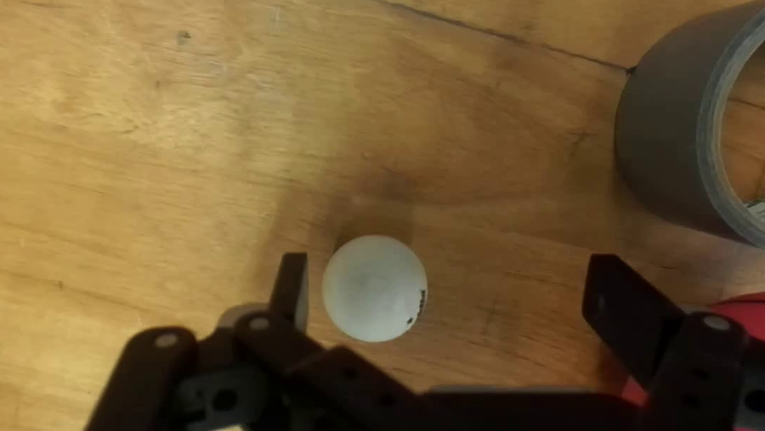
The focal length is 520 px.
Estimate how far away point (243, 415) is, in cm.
11.5
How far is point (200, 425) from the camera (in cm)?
11.1
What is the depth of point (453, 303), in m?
0.222
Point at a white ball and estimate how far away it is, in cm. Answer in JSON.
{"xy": [375, 277], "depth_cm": 18.8}
